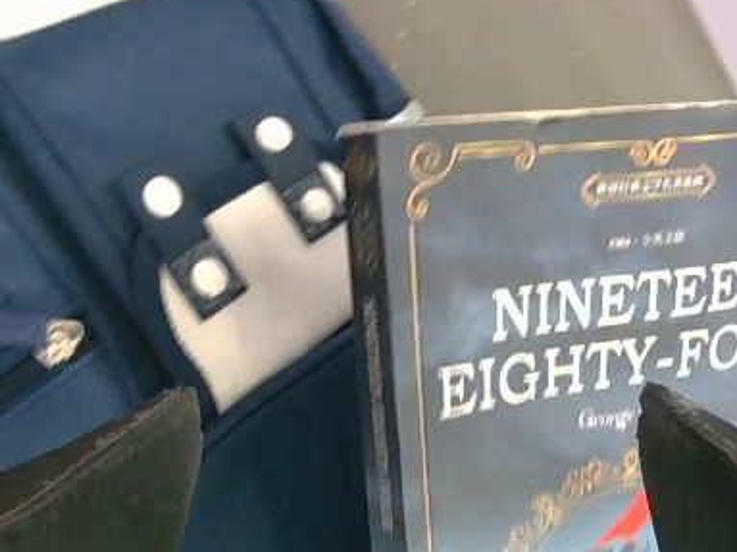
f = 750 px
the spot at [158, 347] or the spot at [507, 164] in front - the spot at [507, 164]
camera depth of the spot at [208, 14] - 31.4 centimetres
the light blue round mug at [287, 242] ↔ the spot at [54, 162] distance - no light blue round mug in this image
